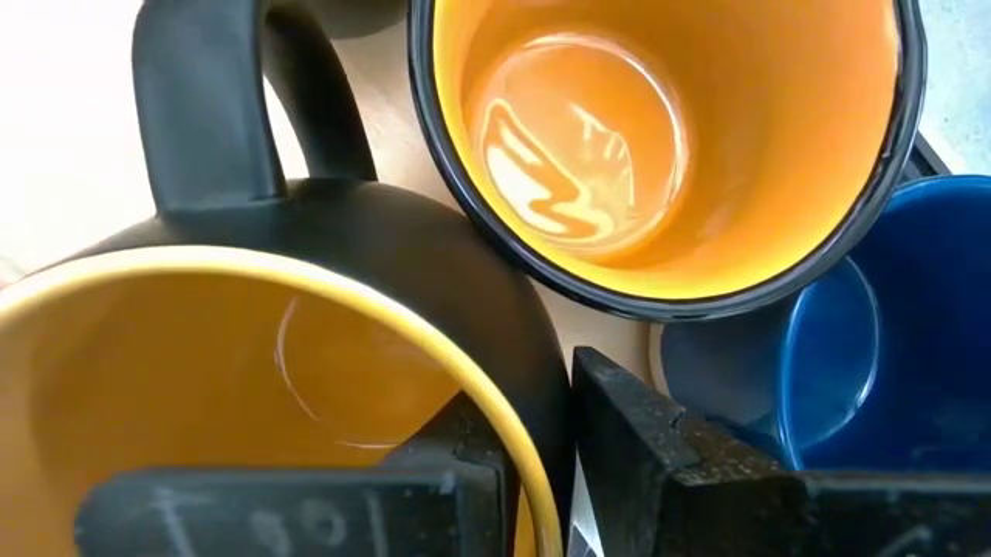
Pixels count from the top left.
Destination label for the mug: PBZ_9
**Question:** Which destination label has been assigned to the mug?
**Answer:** PBZ_9

**Question:** Exercise: find the lateral displacement from the fingertips to the dark blue mug at pixel (867, 356). I need it in cm.
**Answer:** 13.9 centimetres to the right

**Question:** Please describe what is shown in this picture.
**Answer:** The picture shows a close view of several mugs, two with dark exteriors and yellow-orange interiors and one with a blue interior, on a pale surface with dark gripper fingers at the lower edge.

**Question:** What does the arm have to do, in the gripper's frame, to bring its fingertips to the handle at pixel (202, 107)? I need it in cm.
**Answer:** 5.4 centimetres to the left, 5.4 centimetres up, 2.0 centimetres back

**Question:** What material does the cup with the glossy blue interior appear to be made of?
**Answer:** Glazed ceramic

**Question:** how far ahead of the gripper tips is the dark blue mug at pixel (867, 356) along its axis
I need it in cm.
**Answer:** about 8.4 centimetres

